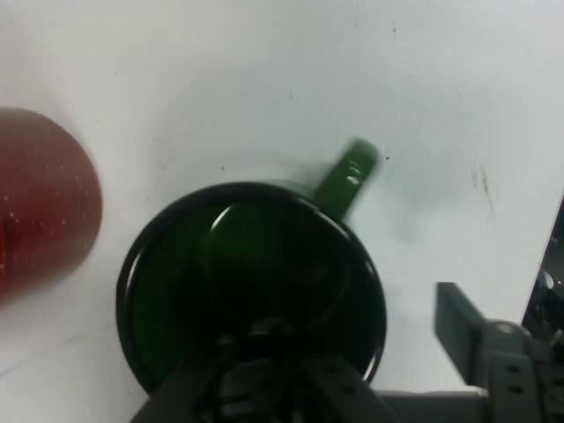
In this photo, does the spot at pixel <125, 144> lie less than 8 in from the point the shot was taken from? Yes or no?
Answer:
No
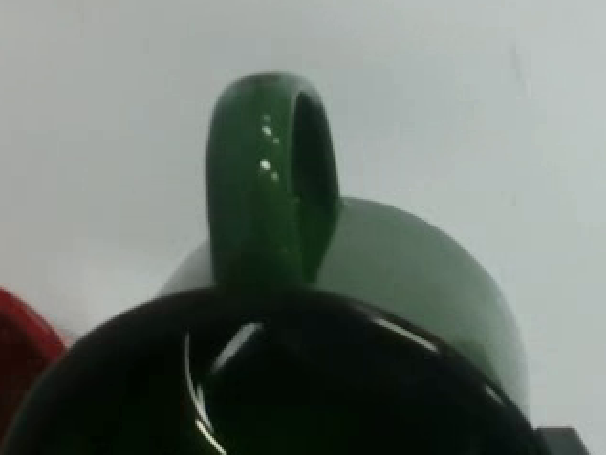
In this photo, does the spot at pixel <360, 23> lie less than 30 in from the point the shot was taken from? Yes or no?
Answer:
Yes
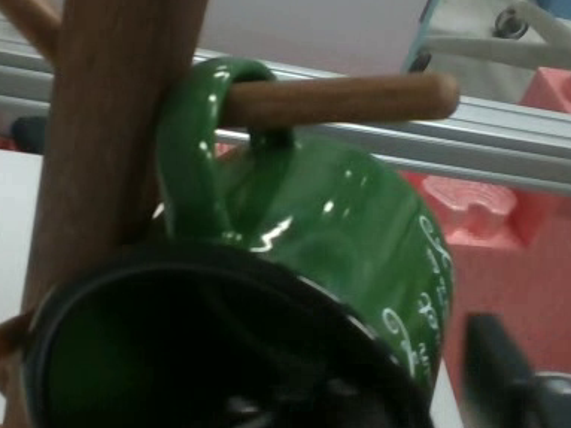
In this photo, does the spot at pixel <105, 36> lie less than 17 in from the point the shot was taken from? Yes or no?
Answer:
Yes
